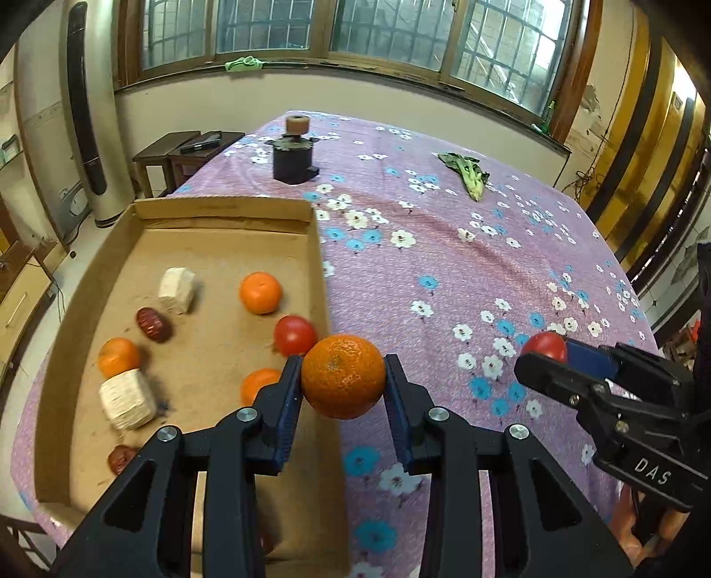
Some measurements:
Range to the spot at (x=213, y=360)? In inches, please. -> 7.0 in
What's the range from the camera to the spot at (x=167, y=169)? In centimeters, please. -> 107.3 cm
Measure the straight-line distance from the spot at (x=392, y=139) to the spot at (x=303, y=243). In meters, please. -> 0.429 m
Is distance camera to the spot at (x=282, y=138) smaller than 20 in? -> yes
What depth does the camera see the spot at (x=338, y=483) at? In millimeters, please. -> 120 mm
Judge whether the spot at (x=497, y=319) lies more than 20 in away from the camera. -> no
